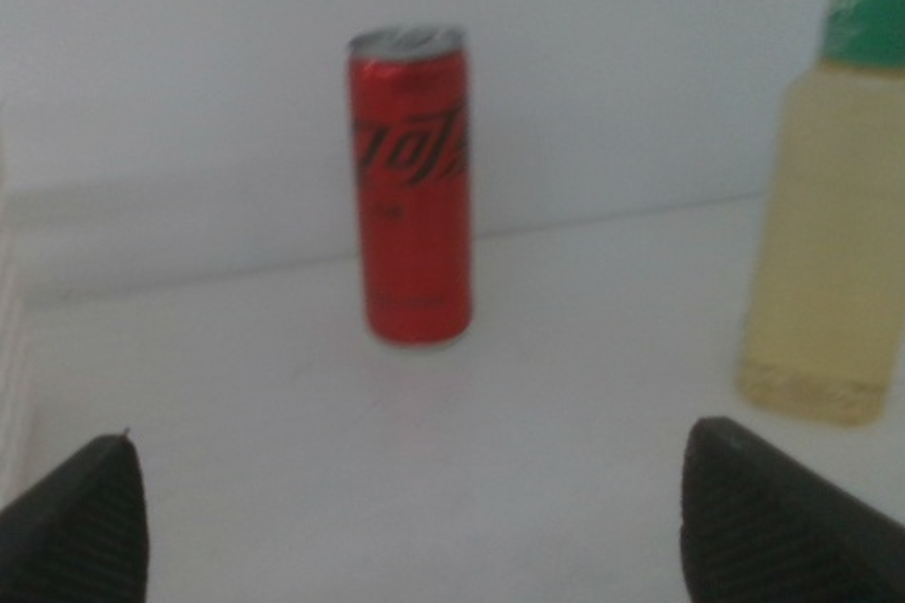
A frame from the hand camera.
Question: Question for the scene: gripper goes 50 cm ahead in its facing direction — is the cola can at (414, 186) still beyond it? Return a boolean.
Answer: false

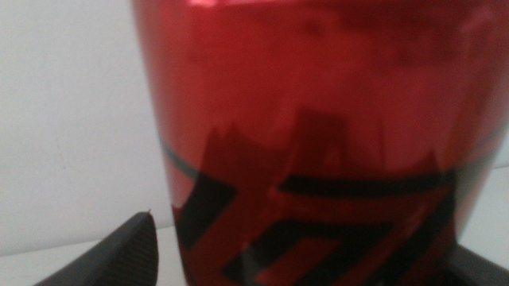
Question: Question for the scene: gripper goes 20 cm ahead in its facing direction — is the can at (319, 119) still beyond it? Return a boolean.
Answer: false

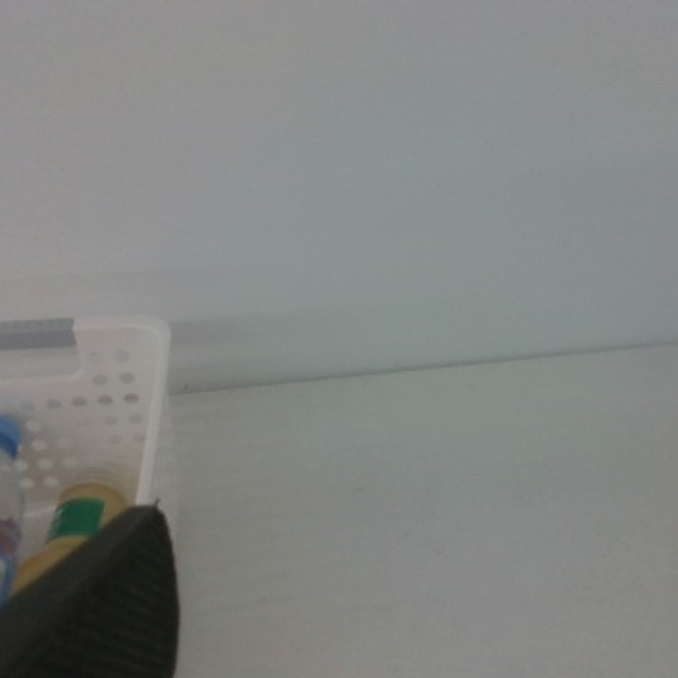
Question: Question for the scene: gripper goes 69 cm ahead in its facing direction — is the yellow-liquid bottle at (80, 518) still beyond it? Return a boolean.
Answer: false

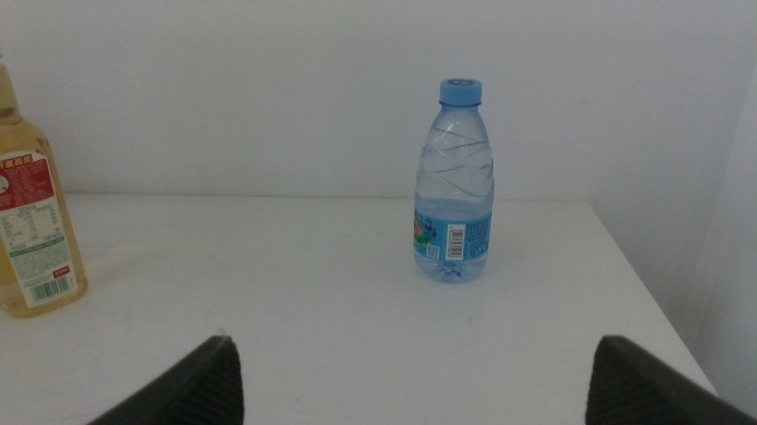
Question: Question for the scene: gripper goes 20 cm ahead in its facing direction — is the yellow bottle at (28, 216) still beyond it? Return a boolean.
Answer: true

